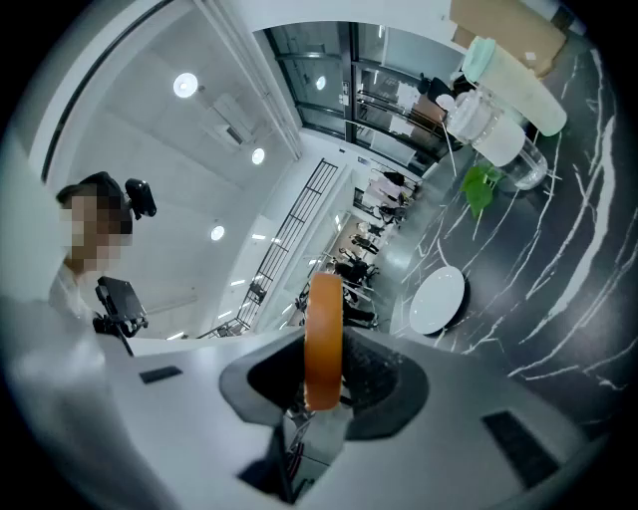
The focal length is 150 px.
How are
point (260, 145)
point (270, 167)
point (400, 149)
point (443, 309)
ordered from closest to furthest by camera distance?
point (443, 309), point (400, 149), point (260, 145), point (270, 167)

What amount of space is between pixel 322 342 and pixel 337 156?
549.7 cm

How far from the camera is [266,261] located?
5121 millimetres

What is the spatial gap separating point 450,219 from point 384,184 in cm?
434.1

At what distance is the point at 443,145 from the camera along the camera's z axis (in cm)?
234.9

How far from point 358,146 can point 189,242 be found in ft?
18.287

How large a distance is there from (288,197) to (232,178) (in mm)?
1963

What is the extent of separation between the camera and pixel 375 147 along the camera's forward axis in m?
3.644

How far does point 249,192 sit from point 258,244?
1799mm

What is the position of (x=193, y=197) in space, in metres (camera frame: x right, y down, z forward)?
(-3.310, -1.422, 3.029)

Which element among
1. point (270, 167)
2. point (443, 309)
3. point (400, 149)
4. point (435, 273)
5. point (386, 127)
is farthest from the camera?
point (270, 167)

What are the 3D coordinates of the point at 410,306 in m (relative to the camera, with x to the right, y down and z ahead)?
(0.238, 0.146, 0.368)

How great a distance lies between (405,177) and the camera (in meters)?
3.706

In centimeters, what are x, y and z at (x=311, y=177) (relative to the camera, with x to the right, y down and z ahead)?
(-41.6, -268.9, 502.7)

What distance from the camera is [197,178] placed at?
289.3cm

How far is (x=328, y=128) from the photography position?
12.598ft

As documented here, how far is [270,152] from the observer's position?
13.885ft

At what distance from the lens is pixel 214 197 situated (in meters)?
3.531

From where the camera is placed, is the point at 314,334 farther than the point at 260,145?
No

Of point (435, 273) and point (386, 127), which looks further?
point (386, 127)

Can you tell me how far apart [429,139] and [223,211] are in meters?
5.667

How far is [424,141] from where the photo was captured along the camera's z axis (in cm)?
257.6

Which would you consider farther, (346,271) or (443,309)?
(346,271)
